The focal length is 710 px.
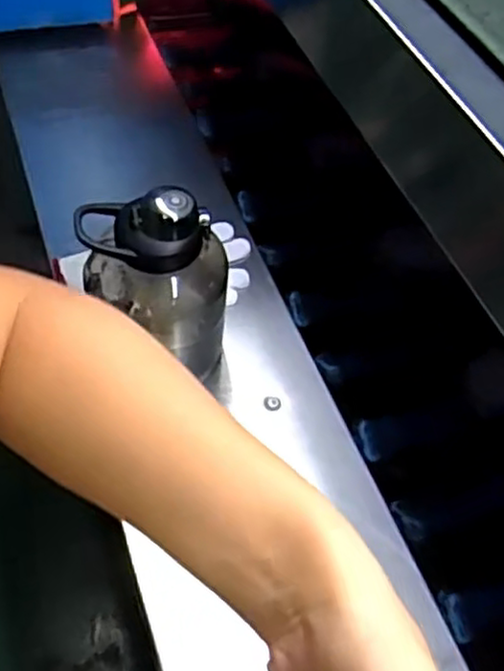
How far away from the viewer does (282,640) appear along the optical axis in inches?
10.09

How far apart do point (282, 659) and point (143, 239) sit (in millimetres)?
418

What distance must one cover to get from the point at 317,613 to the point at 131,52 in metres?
1.002

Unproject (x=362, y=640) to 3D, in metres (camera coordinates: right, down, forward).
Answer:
(0.035, 0.094, 0.230)

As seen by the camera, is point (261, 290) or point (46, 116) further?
point (46, 116)

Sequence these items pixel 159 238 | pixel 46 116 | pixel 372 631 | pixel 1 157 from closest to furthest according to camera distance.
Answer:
pixel 372 631 → pixel 159 238 → pixel 46 116 → pixel 1 157

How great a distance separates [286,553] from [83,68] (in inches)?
37.30

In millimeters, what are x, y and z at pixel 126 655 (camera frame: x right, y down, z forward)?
(-204, 526, 1271)

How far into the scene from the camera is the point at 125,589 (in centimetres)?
130.8

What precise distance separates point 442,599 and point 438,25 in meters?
0.529

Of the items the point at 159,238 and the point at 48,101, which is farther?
the point at 48,101

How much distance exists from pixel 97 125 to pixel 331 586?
87.2 centimetres

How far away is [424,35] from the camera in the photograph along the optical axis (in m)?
0.432

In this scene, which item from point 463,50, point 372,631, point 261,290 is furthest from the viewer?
point 261,290

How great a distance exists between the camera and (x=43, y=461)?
31.8 centimetres

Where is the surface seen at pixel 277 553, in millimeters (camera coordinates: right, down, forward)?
(9, 76, 260)

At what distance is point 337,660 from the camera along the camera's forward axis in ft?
0.763

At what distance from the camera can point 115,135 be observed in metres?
0.991

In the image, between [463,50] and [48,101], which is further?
[48,101]

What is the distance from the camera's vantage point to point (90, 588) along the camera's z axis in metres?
1.304

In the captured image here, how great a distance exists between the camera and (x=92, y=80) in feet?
3.364

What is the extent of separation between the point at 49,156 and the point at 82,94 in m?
0.125

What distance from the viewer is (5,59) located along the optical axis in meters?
1.019
